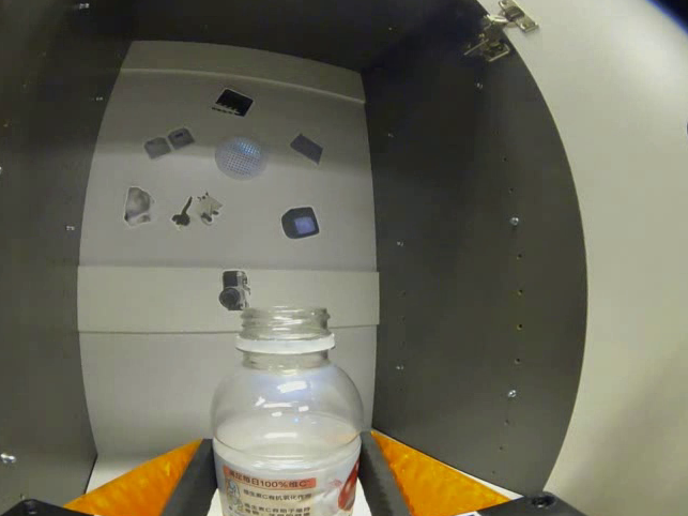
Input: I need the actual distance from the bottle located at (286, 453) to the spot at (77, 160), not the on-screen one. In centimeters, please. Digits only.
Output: 32.6
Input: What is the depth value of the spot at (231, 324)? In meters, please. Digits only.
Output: 0.322
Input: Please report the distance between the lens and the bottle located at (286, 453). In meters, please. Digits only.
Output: 0.097
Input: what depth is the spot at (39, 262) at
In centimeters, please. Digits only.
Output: 17.2
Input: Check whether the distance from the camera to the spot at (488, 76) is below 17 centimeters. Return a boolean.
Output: false
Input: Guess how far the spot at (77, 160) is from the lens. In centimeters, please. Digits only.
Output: 23.9
